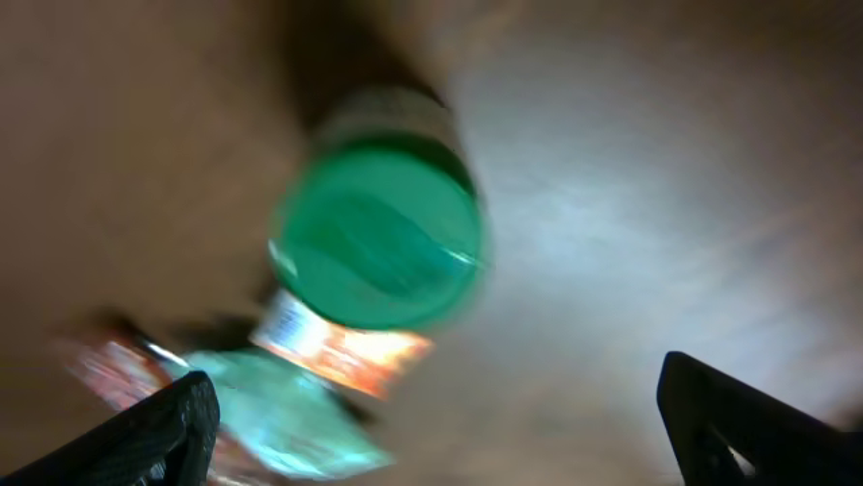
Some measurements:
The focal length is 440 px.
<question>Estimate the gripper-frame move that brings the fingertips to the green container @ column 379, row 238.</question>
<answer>left by 1.4 cm, up by 2.1 cm, forward by 4.0 cm</answer>
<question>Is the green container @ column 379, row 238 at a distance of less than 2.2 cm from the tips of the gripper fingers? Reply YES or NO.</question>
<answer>NO</answer>
